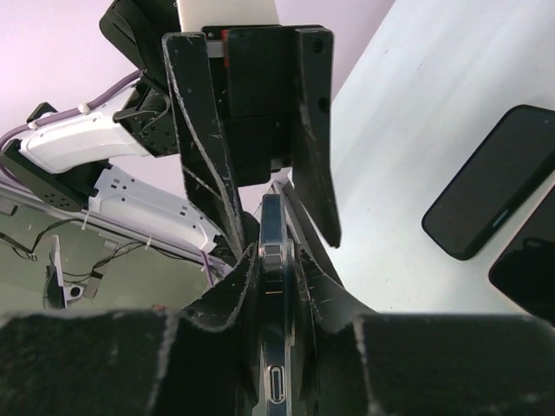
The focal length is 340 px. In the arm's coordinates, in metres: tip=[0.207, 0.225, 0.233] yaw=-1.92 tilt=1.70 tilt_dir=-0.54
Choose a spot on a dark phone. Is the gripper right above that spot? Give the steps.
Dark phone: at (513, 159)
Going straight down, the gripper lands at: (551, 378)
Gap right in the picture: about 0.079 m (measured parallel to the ground, though from here the point appears left of the landing spot)
Gap up in the picture: about 0.157 m
Picture right, in the arm's axes = (cos(yaw), sin(yaw)) = (cos(-1.92), sin(-1.92)) = (-0.342, -0.940)
Picture up, in the arm's axes = (-sin(yaw), cos(yaw)) = (0.940, -0.342)
Move = gap right * picture right + gap up * picture up = 0.079 * (-0.342, -0.940) + 0.157 * (0.940, -0.342) = (0.121, -0.128) m
Goal = tip + move = (0.207, 0.225) + (0.121, -0.128) = (0.328, 0.097) m
Length of the move = sqrt(0.121^2 + (-0.128)^2) = 0.176 m
Lined up (within 0.02 m)? 0.176 >= 0.02, so no
